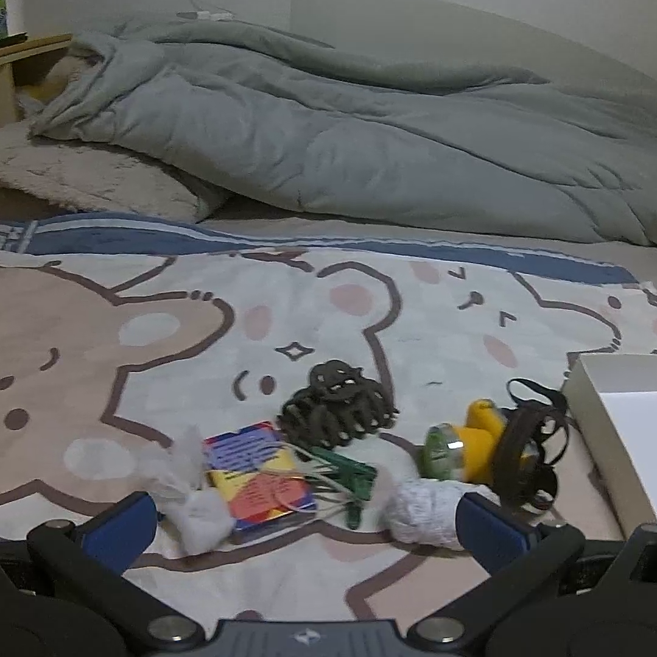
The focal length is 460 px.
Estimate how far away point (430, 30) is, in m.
0.822
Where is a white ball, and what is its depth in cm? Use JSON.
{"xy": [425, 513], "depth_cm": 27.4}
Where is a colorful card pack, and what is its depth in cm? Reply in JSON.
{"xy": [260, 475], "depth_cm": 31.6}
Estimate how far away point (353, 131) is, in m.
0.635
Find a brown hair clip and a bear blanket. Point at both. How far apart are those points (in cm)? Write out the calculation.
Brown hair clip: pixel (338, 412), depth ≈ 34.1 cm
Bear blanket: pixel (75, 334), depth ≈ 42.4 cm
Difference in the image plane ≈ 27.2 cm
Depth difference = 42.4 − 34.1 = 8.3 cm
Total distance = √(difference in the image plane² + depth difference²) = √(27.2² + 8.3²) = 28.4 cm
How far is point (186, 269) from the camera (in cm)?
49.8
